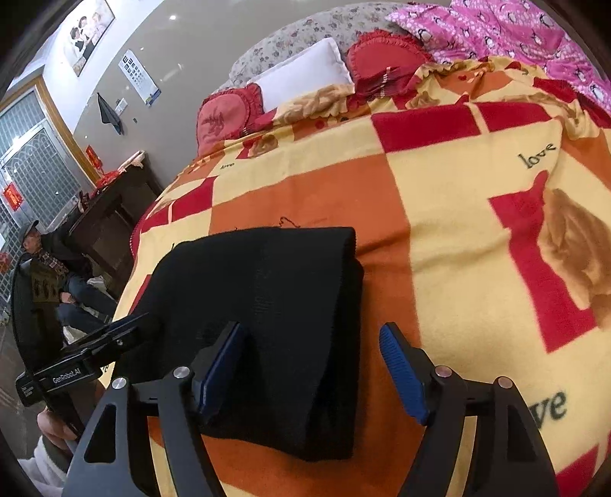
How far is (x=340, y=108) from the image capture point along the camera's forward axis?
60.4cm

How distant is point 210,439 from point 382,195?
0.844 ft

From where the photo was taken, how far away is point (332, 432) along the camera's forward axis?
0.090 meters

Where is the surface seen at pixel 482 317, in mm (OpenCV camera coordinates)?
(103, 33, 111)

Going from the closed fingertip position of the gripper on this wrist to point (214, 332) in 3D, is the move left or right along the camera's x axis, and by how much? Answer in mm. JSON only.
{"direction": "left", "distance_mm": 60}

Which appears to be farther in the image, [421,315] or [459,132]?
[459,132]

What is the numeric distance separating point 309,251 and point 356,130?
196 mm

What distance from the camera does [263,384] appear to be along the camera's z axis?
102mm

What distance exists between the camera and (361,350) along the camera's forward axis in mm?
133

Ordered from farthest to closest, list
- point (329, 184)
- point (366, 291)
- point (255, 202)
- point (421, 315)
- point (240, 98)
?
point (240, 98)
point (255, 202)
point (329, 184)
point (366, 291)
point (421, 315)

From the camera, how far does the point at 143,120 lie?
3.881ft

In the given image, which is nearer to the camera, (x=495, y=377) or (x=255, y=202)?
(x=495, y=377)

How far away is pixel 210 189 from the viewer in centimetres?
32.9

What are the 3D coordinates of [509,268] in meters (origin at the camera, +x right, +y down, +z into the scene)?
(0.135, 0.004, 0.117)

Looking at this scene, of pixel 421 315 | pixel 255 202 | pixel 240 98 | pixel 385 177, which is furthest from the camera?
pixel 240 98

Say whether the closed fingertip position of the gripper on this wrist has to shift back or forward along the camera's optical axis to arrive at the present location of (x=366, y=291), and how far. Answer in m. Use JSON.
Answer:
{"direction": "forward", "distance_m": 0.030}

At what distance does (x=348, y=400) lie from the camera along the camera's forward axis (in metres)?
0.104

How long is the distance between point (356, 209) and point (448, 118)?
0.167m

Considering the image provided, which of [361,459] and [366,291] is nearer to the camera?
[361,459]

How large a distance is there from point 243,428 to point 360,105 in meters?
0.780

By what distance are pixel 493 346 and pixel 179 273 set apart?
0.737ft

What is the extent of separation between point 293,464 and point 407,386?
89 millimetres

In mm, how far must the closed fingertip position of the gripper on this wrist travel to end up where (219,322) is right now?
57

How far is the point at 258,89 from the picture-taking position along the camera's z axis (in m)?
0.680

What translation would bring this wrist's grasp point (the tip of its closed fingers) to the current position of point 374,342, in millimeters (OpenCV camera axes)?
(38, 12, 5)

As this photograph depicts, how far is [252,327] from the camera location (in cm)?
12.1

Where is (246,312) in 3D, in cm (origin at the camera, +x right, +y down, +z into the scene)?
(-3.6, 2.8, 12.7)
